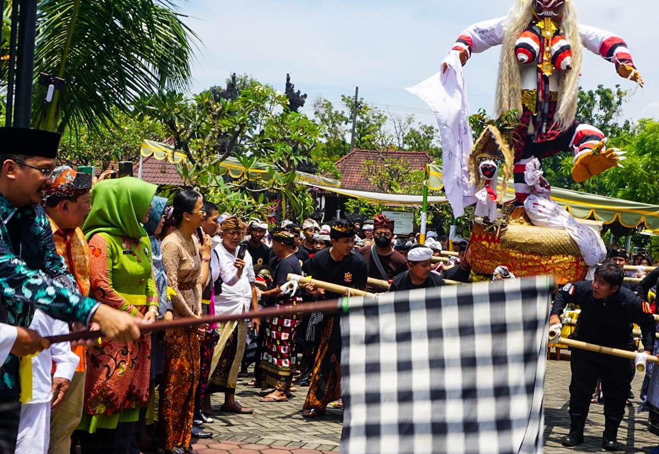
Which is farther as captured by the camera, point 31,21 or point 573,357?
point 573,357

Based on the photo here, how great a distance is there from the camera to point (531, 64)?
798 cm

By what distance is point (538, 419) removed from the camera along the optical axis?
2.71 metres

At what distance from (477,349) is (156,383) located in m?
4.31

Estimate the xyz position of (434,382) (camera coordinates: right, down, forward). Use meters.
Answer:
(0.33, 0.48, 2.75)

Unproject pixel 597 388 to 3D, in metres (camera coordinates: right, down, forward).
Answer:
(3.24, 1.96, 10.73)

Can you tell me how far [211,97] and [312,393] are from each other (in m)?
3.10

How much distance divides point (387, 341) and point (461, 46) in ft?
19.2

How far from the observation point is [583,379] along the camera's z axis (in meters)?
7.89

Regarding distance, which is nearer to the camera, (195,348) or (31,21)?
(31,21)

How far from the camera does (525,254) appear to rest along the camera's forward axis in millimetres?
8057

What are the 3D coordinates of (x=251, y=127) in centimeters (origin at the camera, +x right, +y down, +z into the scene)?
(-79, -101, 899)

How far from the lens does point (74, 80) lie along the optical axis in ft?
26.8

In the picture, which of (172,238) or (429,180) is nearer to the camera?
(172,238)

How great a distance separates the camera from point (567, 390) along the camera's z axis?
10981 millimetres

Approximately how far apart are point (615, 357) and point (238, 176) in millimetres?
5691

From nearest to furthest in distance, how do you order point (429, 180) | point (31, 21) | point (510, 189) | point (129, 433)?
point (31, 21)
point (129, 433)
point (510, 189)
point (429, 180)

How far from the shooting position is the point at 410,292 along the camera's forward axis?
110 inches

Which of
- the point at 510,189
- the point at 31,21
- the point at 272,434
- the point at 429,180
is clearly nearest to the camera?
the point at 31,21

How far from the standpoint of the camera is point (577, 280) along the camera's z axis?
819 cm

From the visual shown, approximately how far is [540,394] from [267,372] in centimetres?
673

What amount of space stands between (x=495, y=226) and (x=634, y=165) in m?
23.7

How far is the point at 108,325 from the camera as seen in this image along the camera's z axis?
3382 millimetres
